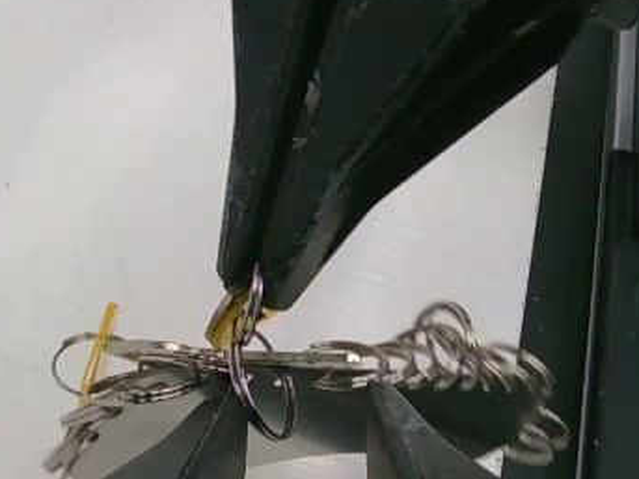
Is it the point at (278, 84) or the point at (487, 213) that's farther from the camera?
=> The point at (487, 213).
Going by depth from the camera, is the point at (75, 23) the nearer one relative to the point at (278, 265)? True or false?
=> False.
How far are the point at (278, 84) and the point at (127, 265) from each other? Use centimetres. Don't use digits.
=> Twenty-four centimetres.
